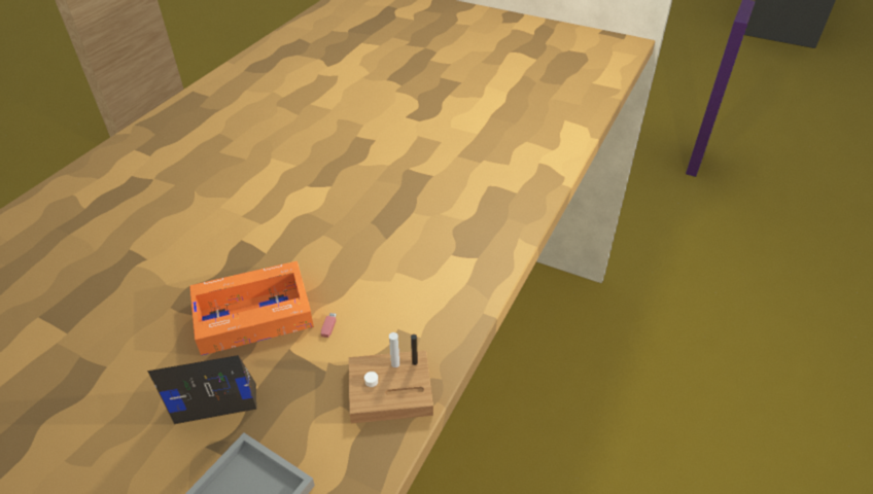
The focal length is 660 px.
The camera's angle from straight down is 47 degrees.
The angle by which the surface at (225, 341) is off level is 90 degrees.
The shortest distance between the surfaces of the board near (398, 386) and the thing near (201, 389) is 4 inches.
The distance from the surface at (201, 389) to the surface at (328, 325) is 6 inches.
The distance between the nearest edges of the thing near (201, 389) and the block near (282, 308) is 2 inches.
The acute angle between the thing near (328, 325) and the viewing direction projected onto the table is 10 degrees.
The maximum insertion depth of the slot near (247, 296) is 1 inch.
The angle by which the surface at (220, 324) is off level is 0 degrees.
